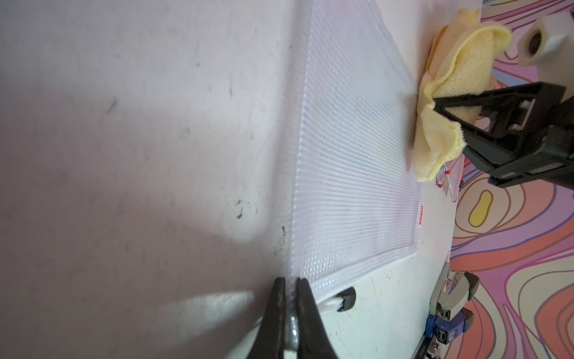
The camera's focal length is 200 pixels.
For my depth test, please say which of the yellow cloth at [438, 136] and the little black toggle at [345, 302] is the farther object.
yellow cloth
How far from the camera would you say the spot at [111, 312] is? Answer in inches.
2.1
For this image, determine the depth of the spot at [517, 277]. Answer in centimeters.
48.3
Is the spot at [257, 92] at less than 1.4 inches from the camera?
no
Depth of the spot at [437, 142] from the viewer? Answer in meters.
0.187
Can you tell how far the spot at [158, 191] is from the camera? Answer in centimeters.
5.8
